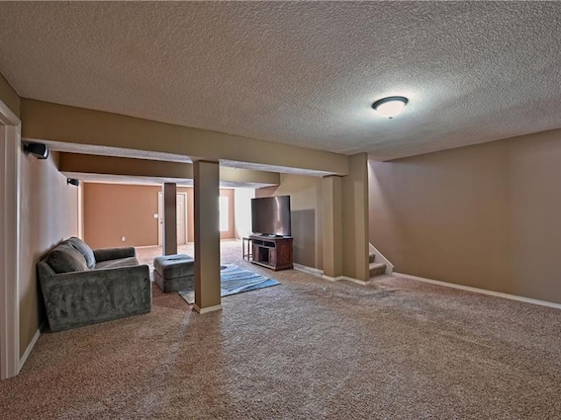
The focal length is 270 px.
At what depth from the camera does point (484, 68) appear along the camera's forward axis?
6.15 feet

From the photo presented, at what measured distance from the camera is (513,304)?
349 centimetres

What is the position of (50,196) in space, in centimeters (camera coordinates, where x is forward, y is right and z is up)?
(342, -291, 17)

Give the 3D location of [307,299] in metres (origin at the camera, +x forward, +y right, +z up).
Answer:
(3.80, 0.38, -1.28)

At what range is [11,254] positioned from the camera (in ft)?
6.81

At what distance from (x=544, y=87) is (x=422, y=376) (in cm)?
250

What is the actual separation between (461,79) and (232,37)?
1727 mm

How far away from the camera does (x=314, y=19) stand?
138 centimetres

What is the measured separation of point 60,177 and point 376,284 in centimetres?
531

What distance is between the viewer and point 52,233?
361cm

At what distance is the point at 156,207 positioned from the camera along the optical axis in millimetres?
9111

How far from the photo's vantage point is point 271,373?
6.89 feet

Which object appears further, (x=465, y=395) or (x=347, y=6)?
(x=465, y=395)

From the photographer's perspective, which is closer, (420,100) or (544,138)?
(420,100)

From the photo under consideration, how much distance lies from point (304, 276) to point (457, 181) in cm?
307

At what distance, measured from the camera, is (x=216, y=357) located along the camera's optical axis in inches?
91.7

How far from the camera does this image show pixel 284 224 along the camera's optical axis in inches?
226

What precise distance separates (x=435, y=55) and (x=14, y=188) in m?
3.21

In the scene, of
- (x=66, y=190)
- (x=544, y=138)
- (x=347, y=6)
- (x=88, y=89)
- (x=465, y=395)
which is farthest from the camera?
(x=66, y=190)

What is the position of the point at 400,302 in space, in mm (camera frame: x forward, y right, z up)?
(3617, 1620, -1259)

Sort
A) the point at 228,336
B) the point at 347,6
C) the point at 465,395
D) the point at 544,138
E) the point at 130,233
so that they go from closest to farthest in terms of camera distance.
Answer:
the point at 347,6
the point at 465,395
the point at 228,336
the point at 544,138
the point at 130,233

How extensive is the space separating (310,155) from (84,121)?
291cm

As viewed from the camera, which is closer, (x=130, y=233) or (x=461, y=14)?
(x=461, y=14)
